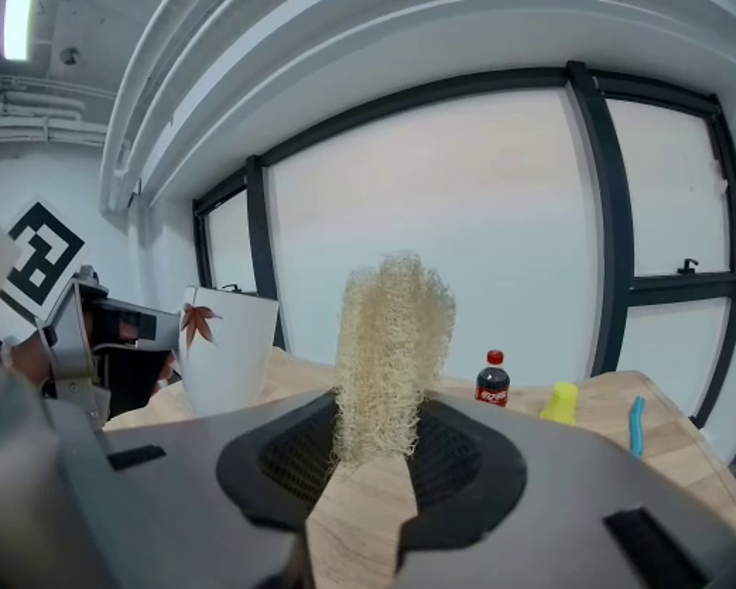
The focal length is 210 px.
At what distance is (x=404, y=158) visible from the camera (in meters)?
0.80

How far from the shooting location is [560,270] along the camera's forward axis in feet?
2.03

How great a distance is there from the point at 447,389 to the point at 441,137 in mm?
901

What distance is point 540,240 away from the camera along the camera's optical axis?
2.087ft

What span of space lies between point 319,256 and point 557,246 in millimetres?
1041

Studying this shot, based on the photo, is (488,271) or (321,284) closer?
(488,271)

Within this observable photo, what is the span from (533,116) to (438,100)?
15.21 inches

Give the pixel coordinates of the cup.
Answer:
(228, 342)

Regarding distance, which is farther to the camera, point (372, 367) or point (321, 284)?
point (321, 284)

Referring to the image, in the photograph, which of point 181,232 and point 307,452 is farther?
point 181,232

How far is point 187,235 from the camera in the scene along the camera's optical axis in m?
1.46

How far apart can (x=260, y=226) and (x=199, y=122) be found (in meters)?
0.69

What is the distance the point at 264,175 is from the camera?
1.14 metres

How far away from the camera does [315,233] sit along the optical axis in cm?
106.0

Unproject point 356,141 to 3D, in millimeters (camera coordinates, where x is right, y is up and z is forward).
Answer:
(-55, 716, 869)

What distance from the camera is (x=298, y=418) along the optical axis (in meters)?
0.08

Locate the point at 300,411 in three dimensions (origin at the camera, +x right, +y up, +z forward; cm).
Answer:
(-2.8, -4.9, 8.1)

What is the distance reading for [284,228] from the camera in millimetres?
1154
